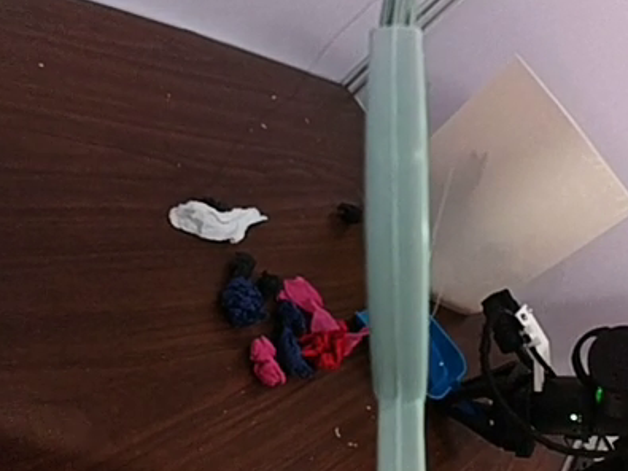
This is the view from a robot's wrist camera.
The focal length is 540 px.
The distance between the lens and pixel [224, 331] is 38.3 centimeters.
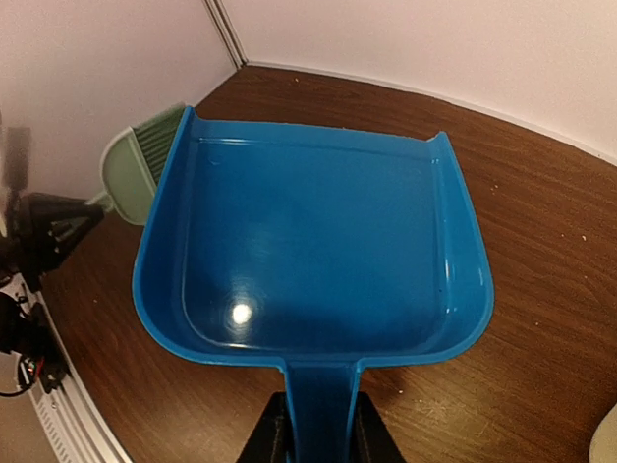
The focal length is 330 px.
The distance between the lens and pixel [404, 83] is 54.4 centimeters.
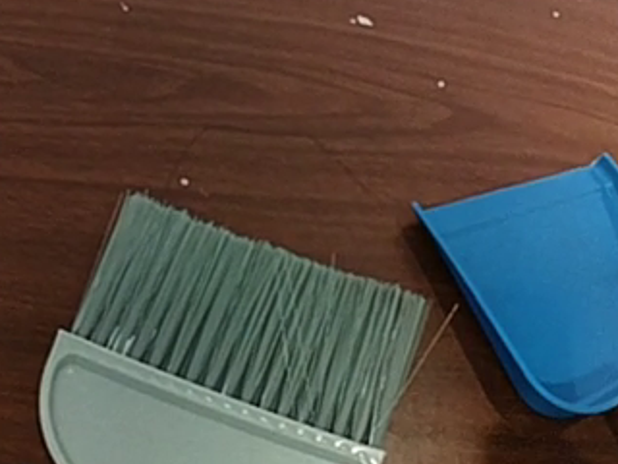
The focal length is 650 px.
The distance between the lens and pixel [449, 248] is 27.2 centimeters.
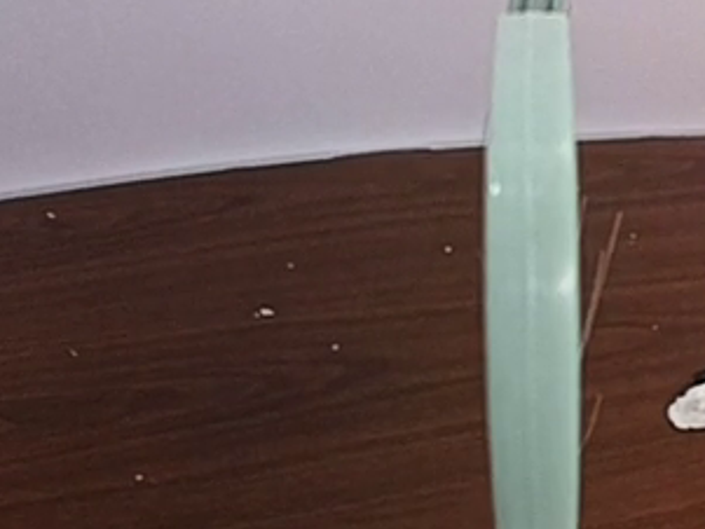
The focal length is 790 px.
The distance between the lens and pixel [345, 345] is 48.4 centimeters.
